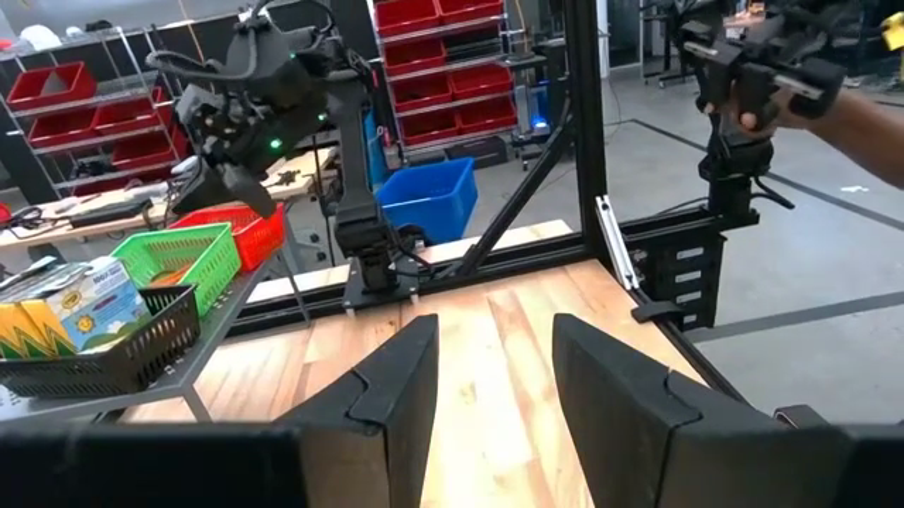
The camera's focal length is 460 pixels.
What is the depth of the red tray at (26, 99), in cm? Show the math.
Real size: about 33.6 cm
Edge pixels: (47, 68), (53, 105)
Size in the image = sqrt((53 - 47)^2 + (105 - 68)^2) = 37 px
Distance from the camera = focal length * real size / size in the image = 460 * 33.6 / 37 = 417.7 cm
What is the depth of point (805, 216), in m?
2.441
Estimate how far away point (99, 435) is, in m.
0.034
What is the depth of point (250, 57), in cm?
43.3
